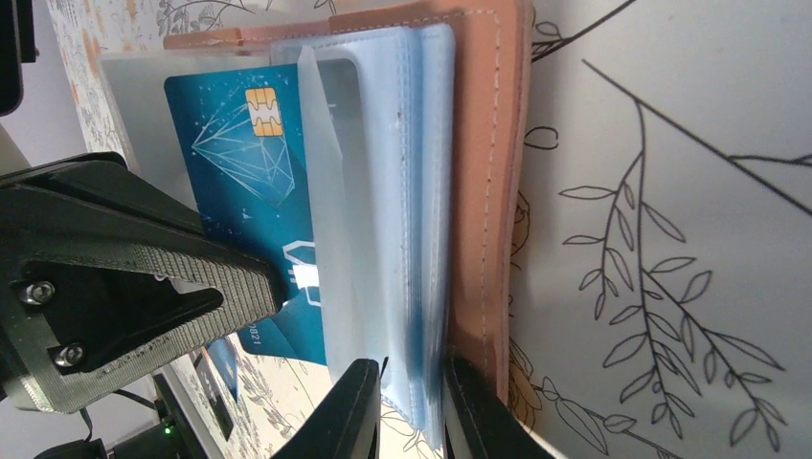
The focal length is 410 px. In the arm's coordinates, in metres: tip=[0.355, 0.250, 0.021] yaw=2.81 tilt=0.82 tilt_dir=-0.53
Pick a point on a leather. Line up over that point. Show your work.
Leather: at (488, 23)
Spot straight below the gripper: (416, 378)
Error right in the image ≈ 0.013 m
Error up in the image ≈ 0.074 m
Image right, in the arm's axes = (cos(yaw), sin(yaw)) = (cos(2.81), sin(2.81)) = (-0.946, 0.326)
Image up, in the arm's axes = (-sin(yaw), cos(yaw)) = (-0.326, -0.946)
Move = error right × image right + error up × image up = 0.013 × (-0.946, 0.326) + 0.074 × (-0.326, -0.946) = (-0.036, -0.066) m
Goal = tip + move = (0.355, 0.250) + (-0.036, -0.066) = (0.319, 0.184) m
Length of the move = √((-0.036)² + (-0.066)²) = 0.075 m
Lined up before the move (within 0.02 m)? 0.075 ≥ 0.02, so no
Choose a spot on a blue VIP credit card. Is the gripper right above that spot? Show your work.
Blue VIP credit card: at (235, 105)
Spot straight below the gripper: (416, 378)
Error right in the image ≈ -0.043 m
Error up in the image ≈ 0.063 m
Image right, in the arm's axes = (cos(yaw), sin(yaw)) = (cos(2.81), sin(2.81)) = (-0.946, 0.326)
Image up, in the arm's axes = (-sin(yaw), cos(yaw)) = (-0.326, -0.946)
Move = error right × image right + error up × image up = -0.043 × (-0.946, 0.326) + 0.063 × (-0.326, -0.946) = (0.020, -0.074) m
Goal = tip + move = (0.355, 0.250) + (0.020, -0.074) = (0.375, 0.176) m
Length of the move = √(0.020² + (-0.074)²) = 0.077 m
Lined up (within 0.02 m)? 0.077 ≥ 0.02, so no
